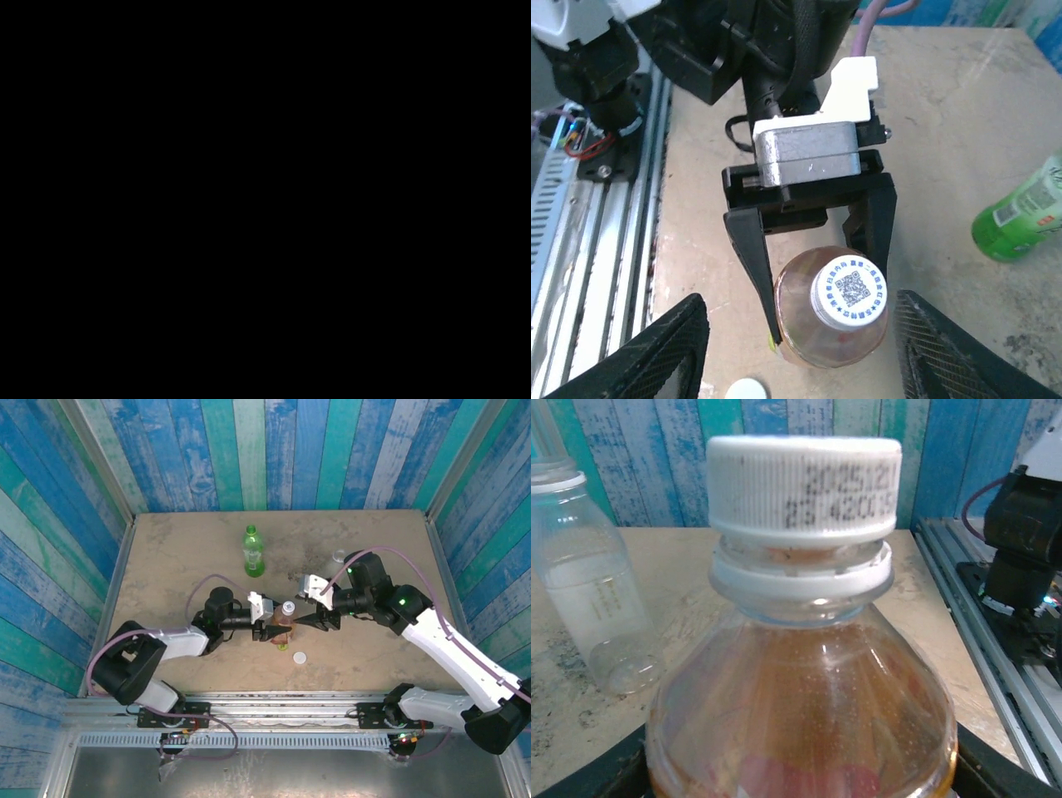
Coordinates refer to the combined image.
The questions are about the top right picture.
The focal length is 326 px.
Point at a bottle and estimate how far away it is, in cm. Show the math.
Location: (830, 341)
Opposite edges: (828, 246), (832, 367)
Size in the image = √((832 − 828)² + (367 − 246)²) = 121 px
Actual size ≈ 6.2 cm
Depth = focal length × actual size ÷ size in the image = 326 × 6.2 ÷ 121 = 16.7 cm
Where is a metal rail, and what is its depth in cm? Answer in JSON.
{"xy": [581, 208], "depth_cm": 38.7}
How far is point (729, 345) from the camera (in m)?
0.327
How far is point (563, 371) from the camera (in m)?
0.303
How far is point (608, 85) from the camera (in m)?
0.364
